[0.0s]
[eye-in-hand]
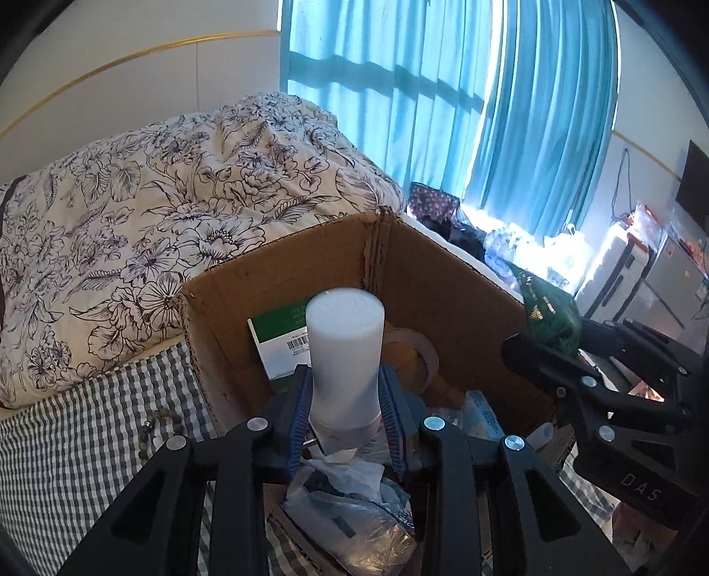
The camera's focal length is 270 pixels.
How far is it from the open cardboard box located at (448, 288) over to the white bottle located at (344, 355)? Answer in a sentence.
The open cardboard box located at (448, 288) and the white bottle located at (344, 355) are 18.1cm apart.
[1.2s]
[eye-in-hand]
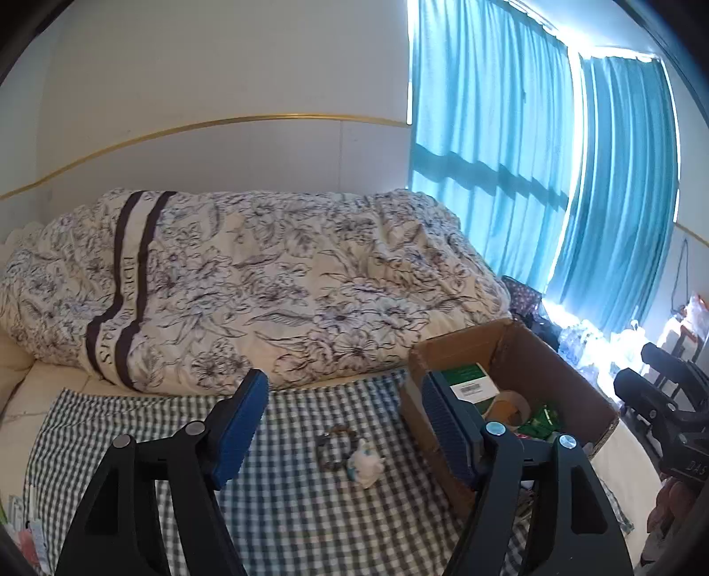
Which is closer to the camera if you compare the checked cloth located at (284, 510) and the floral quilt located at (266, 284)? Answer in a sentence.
Looking at the checked cloth located at (284, 510) and the floral quilt located at (266, 284), the camera sits closer to the checked cloth.
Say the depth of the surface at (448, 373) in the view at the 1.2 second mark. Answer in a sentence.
The surface at (448, 373) in the view at the 1.2 second mark is at a depth of 39.9cm.
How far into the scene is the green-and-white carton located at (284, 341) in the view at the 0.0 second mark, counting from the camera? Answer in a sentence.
Seen from the camera, the green-and-white carton located at (284, 341) in the view at the 0.0 second mark lies at a depth of 24.1cm.
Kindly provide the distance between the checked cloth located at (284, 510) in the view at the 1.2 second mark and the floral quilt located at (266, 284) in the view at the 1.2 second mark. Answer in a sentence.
The Euclidean distance from the checked cloth located at (284, 510) in the view at the 1.2 second mark to the floral quilt located at (266, 284) in the view at the 1.2 second mark measures 46.1cm.
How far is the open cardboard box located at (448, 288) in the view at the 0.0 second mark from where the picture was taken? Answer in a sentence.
The distance between the lens and the open cardboard box located at (448, 288) in the view at the 0.0 second mark is 25.1cm.
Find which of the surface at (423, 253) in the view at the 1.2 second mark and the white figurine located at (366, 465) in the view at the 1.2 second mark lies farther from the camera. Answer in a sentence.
Between the surface at (423, 253) in the view at the 1.2 second mark and the white figurine located at (366, 465) in the view at the 1.2 second mark, the object deeper in the scene is the surface at (423, 253) in the view at the 1.2 second mark.
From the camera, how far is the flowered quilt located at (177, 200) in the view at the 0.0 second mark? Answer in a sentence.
From the lens, the flowered quilt located at (177, 200) in the view at the 0.0 second mark is about 40.1cm away.
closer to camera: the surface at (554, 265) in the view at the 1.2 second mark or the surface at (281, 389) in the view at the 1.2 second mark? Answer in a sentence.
The surface at (554, 265) in the view at the 1.2 second mark and the surface at (281, 389) in the view at the 1.2 second mark differ in depth, and the closer of them is the surface at (281, 389) in the view at the 1.2 second mark.
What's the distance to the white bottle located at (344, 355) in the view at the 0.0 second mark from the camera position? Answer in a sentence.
The camera is separated from the white bottle located at (344, 355) in the view at the 0.0 second mark by 10.4cm.
